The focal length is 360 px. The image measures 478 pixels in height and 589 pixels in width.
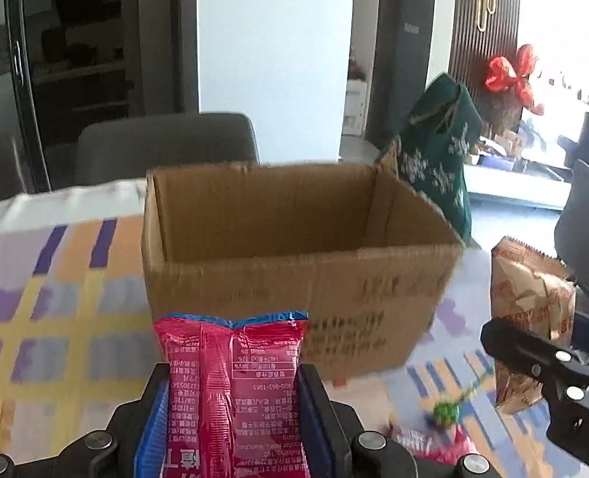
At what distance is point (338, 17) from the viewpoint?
1.236 metres

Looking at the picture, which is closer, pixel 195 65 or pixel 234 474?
pixel 234 474

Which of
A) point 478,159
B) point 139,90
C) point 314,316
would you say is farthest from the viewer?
point 478,159

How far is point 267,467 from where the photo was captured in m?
0.087

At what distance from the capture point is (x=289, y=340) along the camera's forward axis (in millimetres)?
113

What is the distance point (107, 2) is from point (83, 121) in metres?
1.235

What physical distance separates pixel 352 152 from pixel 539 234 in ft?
5.933

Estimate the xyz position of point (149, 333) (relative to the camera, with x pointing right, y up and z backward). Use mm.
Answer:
(-146, -95, -333)

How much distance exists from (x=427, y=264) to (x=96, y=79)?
3372mm

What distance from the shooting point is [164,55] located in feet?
4.312

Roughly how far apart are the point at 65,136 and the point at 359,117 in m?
2.925

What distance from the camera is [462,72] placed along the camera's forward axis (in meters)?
2.216

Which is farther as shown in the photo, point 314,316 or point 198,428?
point 314,316

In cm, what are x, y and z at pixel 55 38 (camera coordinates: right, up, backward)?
(-219.2, 209.6, -254.8)

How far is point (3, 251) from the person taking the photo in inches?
16.44

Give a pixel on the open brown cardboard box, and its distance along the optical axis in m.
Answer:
(296, 270), 0.216 m

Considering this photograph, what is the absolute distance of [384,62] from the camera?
3.248m

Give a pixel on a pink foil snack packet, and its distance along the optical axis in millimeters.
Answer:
(232, 425), 92 millimeters

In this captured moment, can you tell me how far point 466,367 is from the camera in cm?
34.2

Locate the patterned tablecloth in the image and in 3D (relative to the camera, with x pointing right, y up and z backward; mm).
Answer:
(16,352), at (-287, -113, -277)
